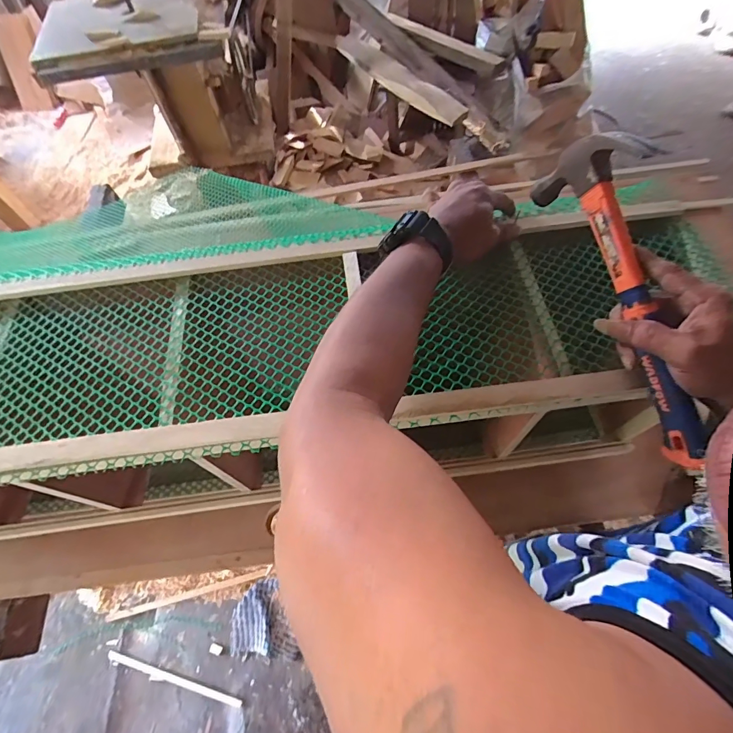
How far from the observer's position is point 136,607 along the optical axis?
146.3 centimetres

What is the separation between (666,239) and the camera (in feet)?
1.620

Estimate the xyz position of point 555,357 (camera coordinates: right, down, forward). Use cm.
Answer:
(20.1, -1.0, 43.0)

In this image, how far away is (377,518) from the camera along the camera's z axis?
178 millimetres

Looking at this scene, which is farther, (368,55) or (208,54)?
(368,55)

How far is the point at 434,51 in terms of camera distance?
2026mm

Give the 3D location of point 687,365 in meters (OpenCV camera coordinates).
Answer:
(0.270, -0.001, 0.341)

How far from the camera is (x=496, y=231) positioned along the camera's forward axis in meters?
0.463

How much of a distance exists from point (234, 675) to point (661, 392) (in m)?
1.588

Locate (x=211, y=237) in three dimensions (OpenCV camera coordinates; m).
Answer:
(-0.390, -0.324, 1.018)

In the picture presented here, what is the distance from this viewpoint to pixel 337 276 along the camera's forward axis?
0.495m

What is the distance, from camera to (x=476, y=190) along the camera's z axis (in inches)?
17.88

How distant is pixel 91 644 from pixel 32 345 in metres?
1.515

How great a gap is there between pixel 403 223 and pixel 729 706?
0.394m

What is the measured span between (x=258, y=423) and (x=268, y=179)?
2.096 m

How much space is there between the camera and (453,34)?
1979mm

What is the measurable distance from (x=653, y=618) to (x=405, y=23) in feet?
8.864

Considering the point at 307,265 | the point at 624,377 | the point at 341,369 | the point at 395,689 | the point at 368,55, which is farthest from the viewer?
the point at 368,55

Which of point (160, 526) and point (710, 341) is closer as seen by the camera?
point (710, 341)

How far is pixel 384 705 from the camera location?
0.367ft

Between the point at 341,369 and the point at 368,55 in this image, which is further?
the point at 368,55

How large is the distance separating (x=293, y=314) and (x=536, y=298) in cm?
28.1

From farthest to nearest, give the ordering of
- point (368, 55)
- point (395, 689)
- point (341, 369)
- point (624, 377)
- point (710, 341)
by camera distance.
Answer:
point (368, 55)
point (624, 377)
point (710, 341)
point (341, 369)
point (395, 689)
